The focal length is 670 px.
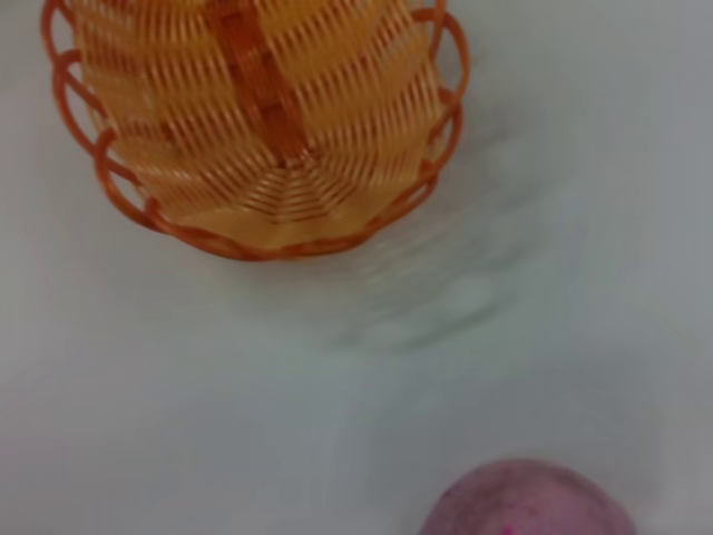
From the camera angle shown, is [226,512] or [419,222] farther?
[419,222]

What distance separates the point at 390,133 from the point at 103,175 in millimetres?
95

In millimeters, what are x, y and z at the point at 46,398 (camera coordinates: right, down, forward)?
(-101, 41, 217)

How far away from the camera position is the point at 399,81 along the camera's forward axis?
23.4cm

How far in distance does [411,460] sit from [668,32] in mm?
195

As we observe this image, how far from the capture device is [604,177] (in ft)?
0.811

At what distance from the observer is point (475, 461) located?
211 mm

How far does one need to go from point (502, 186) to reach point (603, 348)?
66 mm

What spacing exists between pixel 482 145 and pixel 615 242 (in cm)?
5.9

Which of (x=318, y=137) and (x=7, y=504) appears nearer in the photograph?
(x=7, y=504)

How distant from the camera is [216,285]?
231 mm

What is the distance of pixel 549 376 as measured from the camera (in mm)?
222

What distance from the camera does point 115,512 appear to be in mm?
205

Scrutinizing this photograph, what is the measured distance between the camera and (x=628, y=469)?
21.2cm

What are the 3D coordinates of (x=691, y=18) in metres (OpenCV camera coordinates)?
(0.131, -0.100, 0.272)

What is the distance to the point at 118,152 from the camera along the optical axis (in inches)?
8.21

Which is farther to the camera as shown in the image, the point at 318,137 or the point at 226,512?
the point at 318,137

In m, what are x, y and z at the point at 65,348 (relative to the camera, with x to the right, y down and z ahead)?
(-0.098, 0.026, 0.223)

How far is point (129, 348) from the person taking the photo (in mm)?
223

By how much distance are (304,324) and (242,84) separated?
0.094 metres

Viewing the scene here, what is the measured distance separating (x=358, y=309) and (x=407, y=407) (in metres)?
0.037
